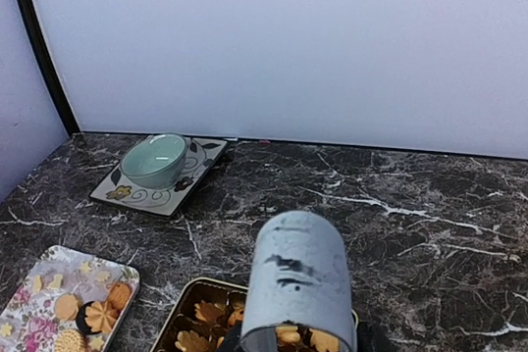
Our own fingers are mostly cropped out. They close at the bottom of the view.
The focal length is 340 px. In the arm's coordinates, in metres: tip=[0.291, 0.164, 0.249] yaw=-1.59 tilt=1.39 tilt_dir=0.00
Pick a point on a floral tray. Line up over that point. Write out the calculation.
Floral tray: pixel (90, 275)
Going straight down, the gripper lands at: (306, 336)
Gap right in the picture ≈ -0.319 m
Gap up in the picture ≈ 0.176 m
Picture right, in the arm's axes = (cos(yaw), sin(yaw)) = (cos(-1.59), sin(-1.59)) = (-0.019, -1.000)
Picture up, in the arm's axes = (-sin(yaw), cos(yaw)) = (1.000, -0.019)
Move = gap right × picture right + gap up × picture up = -0.319 × (-0.019, -1.000) + 0.176 × (1.000, -0.019) = (0.182, 0.316) m
Goal = tip + move = (0.291, 0.164) + (0.182, 0.316) = (0.473, 0.480) m
Length of the move = √(0.182² + 0.316²) = 0.365 m
Already lined up (within 0.02 m)? 0.365 ≥ 0.02, so no
